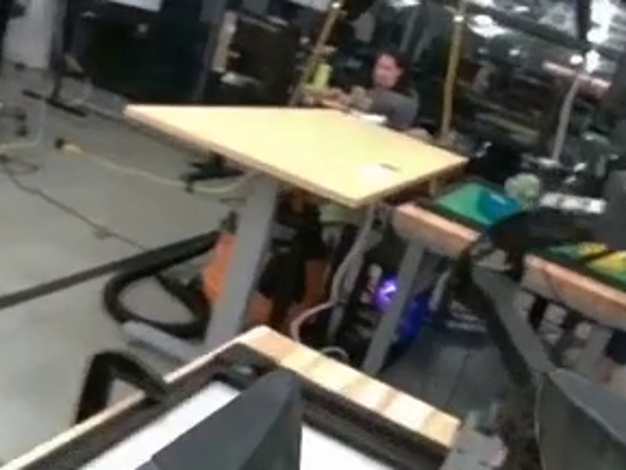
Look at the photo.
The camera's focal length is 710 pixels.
(1) Estimate the distance between the camera and pixel <492, 125>. Give it in m. Reply in plain English.
Solution: In this image, the depth of pixel <492, 125> is roughly 4.60 m.
(2) pixel <31, 223> further from lens than pixel <609, 218>
Solution: yes
(3) Would you say pixel <603, 44> lies more than 10 m from where the camera is?
Solution: no
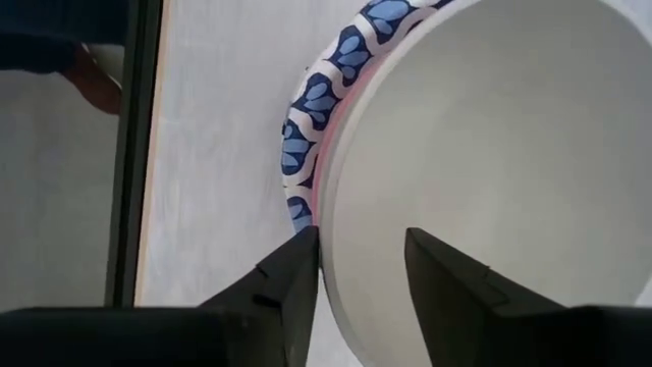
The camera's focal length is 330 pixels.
(4) Estimate the distance between the camera and pixel <598, 280>. Give it in m. Reply in plain English.
Solution: In this image, the depth of pixel <598, 280> is roughly 0.13 m.
(5) pixel <95, 180> further from lens than pixel <544, 213>
Solution: yes
(6) Would you say pixel <519, 29> lies more than 0.2 m from where the camera is?
Solution: no
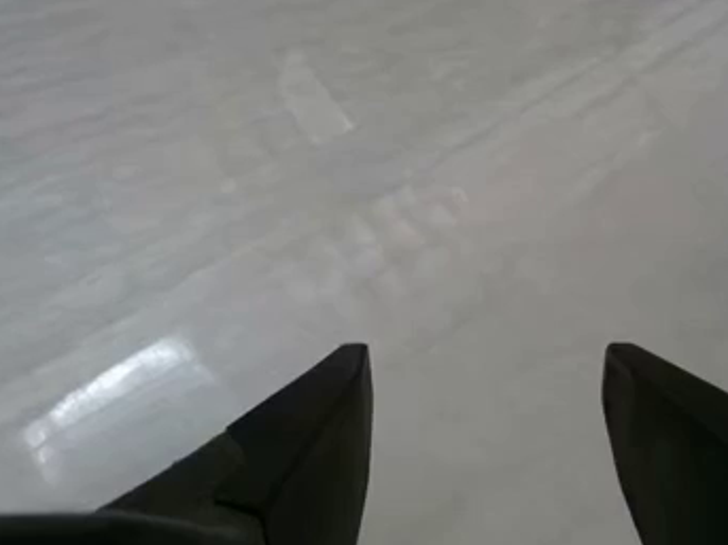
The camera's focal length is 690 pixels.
(7) Estimate the distance between the camera and pixel <680, 198>. Give it in m. Reply in plain English.
Solution: In this image, the depth of pixel <680, 198> is roughly 0.28 m.
(8) pixel <56, 401> further from lens than pixel <156, 79>
Solution: no
(9) Would you say pixel <349, 141> lies more than 0.6 m from where the camera is?
Solution: no
